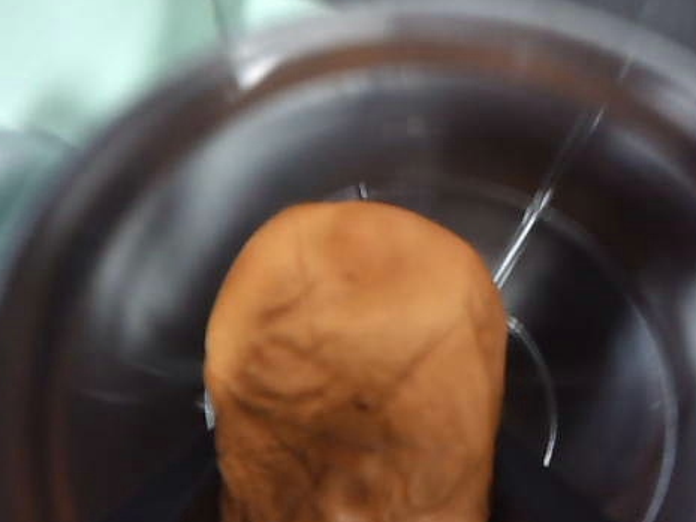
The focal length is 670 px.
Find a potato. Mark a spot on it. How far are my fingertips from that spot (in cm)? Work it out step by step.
Where the fingertips would meet: at (352, 441), depth ~ 12.3 cm
Potato: at (358, 418), depth ~ 9.4 cm
Ahead = object depth - fingertip depth = 9.4 - 12.3 = -2.9 cm
Right of the fingertips ~ 0.1 cm
Down from the fingertips ~ -1.0 cm
Distance = sqrt(ahead**2 + right**2 + down**2) = sqrt((-2.9)**2 + 0.1**2 + (-1.0)**2) = 3.1 cm
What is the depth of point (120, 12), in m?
0.181
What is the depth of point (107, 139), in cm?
12.7
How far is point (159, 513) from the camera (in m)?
0.088
